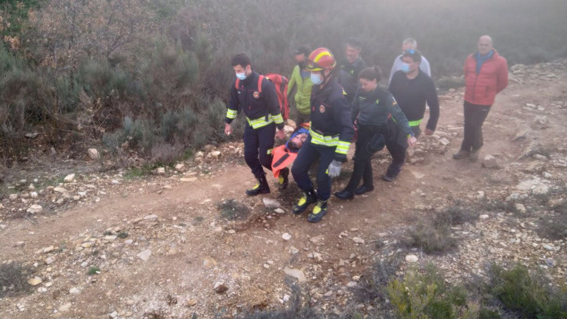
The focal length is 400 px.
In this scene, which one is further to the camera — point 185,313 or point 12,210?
point 12,210

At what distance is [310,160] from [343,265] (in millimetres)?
1207

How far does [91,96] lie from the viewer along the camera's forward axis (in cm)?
645

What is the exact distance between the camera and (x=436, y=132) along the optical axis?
742cm

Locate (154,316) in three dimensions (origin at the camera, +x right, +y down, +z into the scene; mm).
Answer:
(-1049, 1274, 3252)

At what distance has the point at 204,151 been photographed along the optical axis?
247 inches

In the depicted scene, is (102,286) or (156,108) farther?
(156,108)

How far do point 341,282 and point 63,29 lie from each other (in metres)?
6.99

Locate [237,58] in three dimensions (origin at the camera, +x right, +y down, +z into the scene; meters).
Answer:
(-0.49, -1.09, 4.33)

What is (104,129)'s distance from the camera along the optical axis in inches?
243

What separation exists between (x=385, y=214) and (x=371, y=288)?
5.13 ft

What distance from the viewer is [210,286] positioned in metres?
3.57

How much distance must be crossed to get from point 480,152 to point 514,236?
2.83 metres

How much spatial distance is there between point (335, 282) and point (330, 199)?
1.62 meters

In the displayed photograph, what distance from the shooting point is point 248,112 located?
4633 mm

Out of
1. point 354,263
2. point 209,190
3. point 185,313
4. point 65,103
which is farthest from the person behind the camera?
point 65,103

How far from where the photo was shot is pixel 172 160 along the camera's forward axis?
588 cm

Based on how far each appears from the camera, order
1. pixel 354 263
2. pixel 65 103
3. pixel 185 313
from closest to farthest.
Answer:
pixel 185 313
pixel 354 263
pixel 65 103

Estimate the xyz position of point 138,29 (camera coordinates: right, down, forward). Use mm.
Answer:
(-3039, -2727, 8375)

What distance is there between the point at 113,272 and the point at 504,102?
874cm

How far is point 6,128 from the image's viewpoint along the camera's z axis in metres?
5.48

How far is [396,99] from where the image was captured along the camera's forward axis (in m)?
5.29

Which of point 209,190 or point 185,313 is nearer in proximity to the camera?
point 185,313
